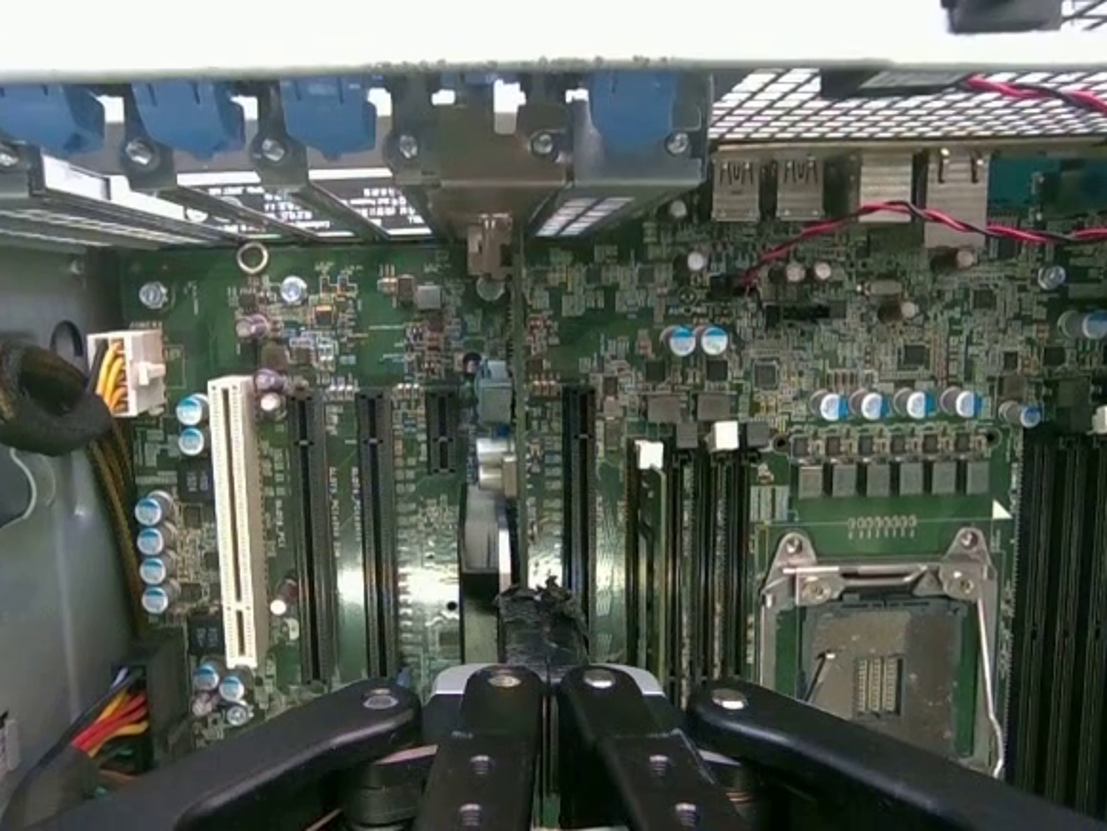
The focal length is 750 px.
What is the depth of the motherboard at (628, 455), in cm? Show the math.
Actual span ≈ 27.4 cm
Endpoints: (133, 438), (1023, 470)
Span in the image = √((1023 - 133)² + (470 - 438)²) = 891 px
Distance = focal length × actual span / span in the image = 750 × 27.4 / 891 = 23.1 cm
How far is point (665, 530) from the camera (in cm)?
22.9
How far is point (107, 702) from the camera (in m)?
0.20
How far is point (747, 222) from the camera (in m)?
0.22
